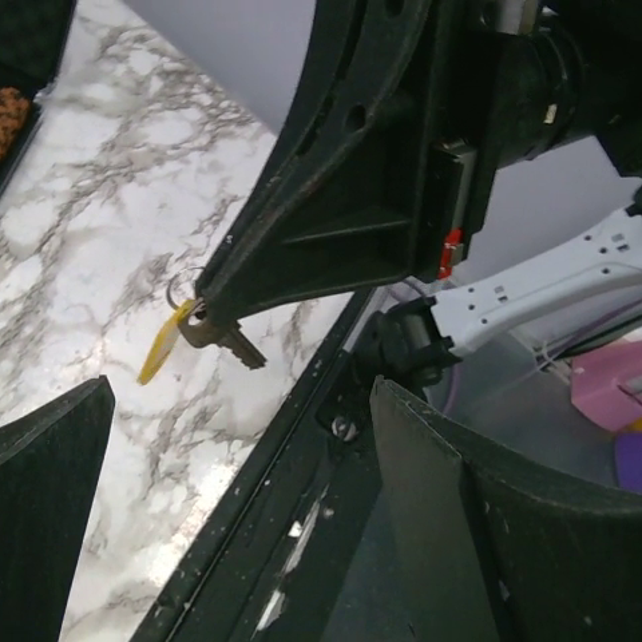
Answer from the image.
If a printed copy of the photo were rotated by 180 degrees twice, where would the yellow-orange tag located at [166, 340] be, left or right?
Left.

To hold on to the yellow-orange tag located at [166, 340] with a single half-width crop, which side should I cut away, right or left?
Right.

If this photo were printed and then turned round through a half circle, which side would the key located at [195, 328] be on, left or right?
Right.

